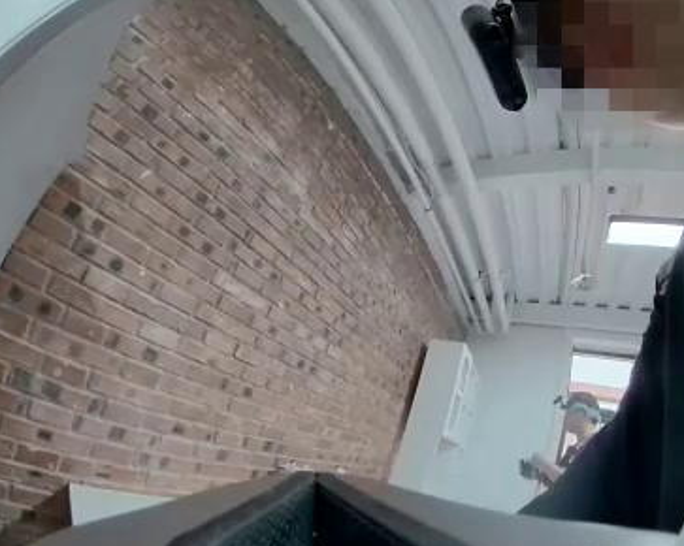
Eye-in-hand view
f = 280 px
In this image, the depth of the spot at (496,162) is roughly 196 cm.
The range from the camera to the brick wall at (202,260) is 81 cm.
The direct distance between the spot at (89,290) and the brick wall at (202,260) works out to 33 cm.
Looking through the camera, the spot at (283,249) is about 109 cm away.
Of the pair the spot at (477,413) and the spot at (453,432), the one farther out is the spot at (477,413).
